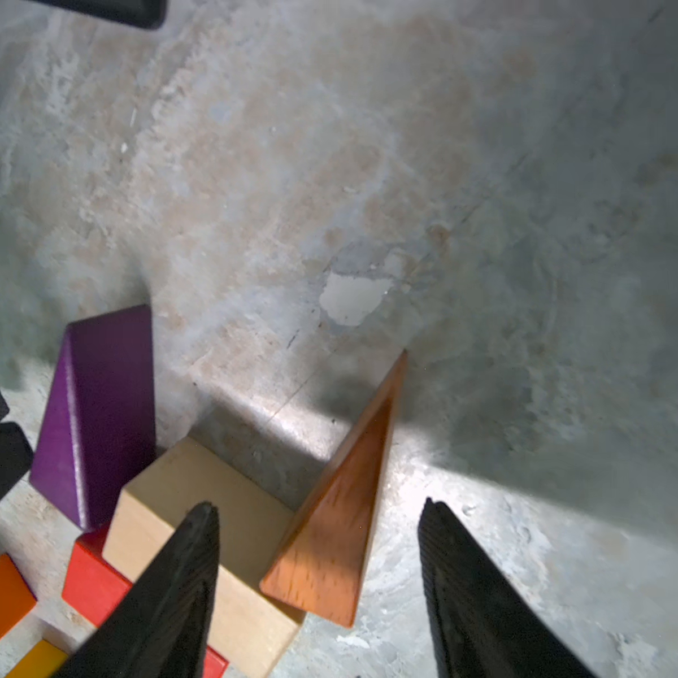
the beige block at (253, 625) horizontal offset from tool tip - Left by 16 millimetres
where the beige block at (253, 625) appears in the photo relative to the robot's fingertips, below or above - Below
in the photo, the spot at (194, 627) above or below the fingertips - Below
